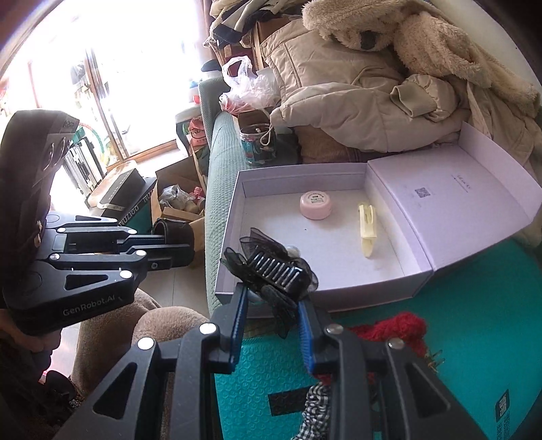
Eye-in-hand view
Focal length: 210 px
Question: Lowering the maximum range of a depth filter until one of the red knitted scrunchie or the pale yellow hair clip is dropped, which goes first?
Answer: The pale yellow hair clip

Question: To lose sight of the pale yellow hair clip as quickly as possible by panning, which way should the camera go, right or left?
Answer: Left

Question: To look directly at the pale yellow hair clip, should a person facing the camera head-on turn left or right?
Answer: Left

Question: With fake shallow focus locked on the nearest part of the scene, which of the red knitted scrunchie or the pink round jar would look softer?
Answer: The pink round jar

Question: Suppose the red knitted scrunchie moved straight down the image without any sideways drift. Would it end up in the left half of the frame?
Answer: No

Question: Would pulling the red knitted scrunchie to the left bring it closer to the centre of the photo?
Answer: Yes

